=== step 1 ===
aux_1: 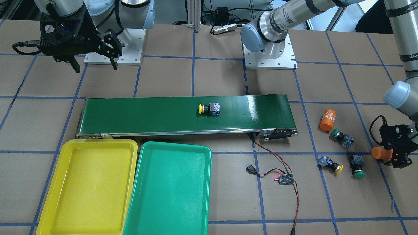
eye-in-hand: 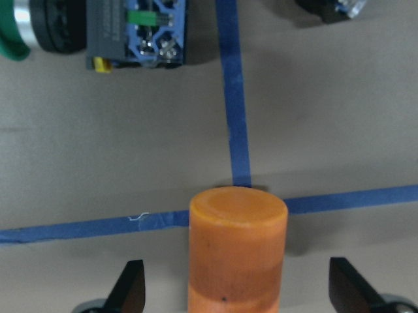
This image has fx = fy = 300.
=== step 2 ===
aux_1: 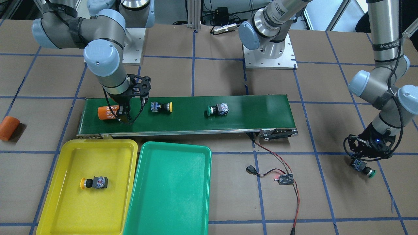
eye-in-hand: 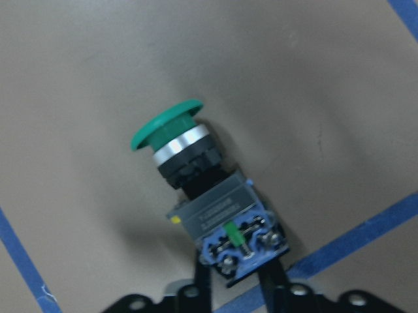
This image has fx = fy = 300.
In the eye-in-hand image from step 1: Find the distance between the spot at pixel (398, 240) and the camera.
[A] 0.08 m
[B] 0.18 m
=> B
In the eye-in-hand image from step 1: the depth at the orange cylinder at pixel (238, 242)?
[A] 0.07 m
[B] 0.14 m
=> B
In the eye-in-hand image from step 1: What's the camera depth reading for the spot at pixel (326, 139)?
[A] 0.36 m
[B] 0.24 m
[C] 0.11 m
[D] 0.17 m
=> D
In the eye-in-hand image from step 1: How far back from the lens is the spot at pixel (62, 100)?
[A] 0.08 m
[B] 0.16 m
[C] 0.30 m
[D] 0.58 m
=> B
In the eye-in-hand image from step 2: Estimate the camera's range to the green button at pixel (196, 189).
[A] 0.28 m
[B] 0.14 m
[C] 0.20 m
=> B
